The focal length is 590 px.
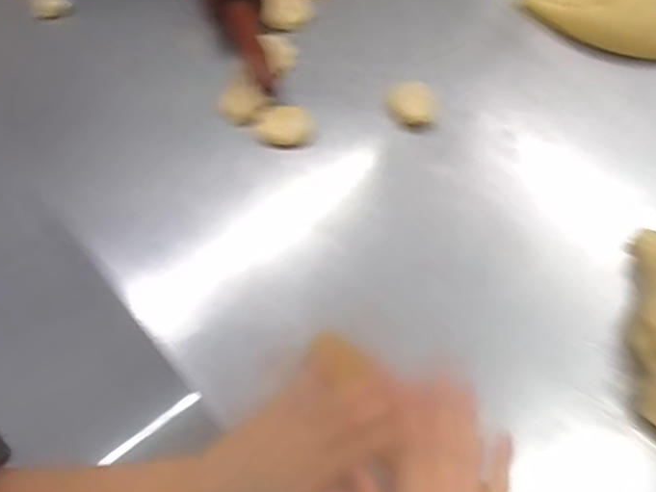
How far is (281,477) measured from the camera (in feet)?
1.24

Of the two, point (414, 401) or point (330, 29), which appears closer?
point (414, 401)

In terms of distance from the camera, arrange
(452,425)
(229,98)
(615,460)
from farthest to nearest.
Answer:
(229,98), (615,460), (452,425)

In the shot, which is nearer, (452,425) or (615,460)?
(452,425)

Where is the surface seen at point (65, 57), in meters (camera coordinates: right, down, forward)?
(-0.601, -0.439, 1.471)

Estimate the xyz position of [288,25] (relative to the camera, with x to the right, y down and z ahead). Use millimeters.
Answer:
(-35, -215, 590)

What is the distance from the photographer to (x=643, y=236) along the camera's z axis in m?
0.46

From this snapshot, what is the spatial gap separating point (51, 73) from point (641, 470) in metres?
1.52

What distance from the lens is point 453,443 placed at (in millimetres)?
371

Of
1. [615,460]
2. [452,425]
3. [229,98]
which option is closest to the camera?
[452,425]

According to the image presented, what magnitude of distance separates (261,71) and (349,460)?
0.35 meters

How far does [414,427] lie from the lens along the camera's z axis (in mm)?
380

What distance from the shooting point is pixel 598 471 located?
0.44 metres

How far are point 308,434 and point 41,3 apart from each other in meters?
0.48

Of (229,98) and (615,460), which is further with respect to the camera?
(229,98)

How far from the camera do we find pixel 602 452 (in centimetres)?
44.2

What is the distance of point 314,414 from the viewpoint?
39.6cm

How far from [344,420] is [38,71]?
4.519ft

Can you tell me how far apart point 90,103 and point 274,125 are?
3.871 feet

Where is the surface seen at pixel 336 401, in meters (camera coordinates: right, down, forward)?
(0.008, 0.106, 0.397)

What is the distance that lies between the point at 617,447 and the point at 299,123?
0.38 meters

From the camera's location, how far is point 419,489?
1.188ft

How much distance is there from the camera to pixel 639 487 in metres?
0.42
